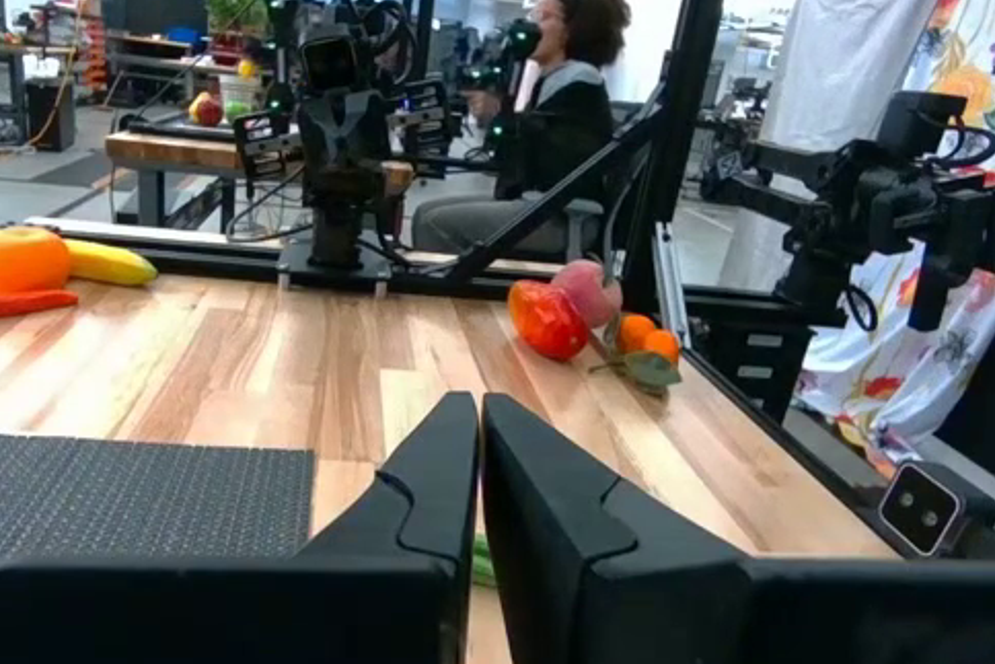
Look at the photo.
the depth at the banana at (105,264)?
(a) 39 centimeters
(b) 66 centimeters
(b) 66 centimeters

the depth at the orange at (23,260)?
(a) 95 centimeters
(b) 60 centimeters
(b) 60 centimeters

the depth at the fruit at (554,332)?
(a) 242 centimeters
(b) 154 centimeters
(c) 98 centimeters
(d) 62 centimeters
(d) 62 centimeters

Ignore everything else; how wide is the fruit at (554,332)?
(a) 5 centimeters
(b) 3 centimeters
(a) 5 centimeters

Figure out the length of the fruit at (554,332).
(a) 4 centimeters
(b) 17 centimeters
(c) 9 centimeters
(c) 9 centimeters

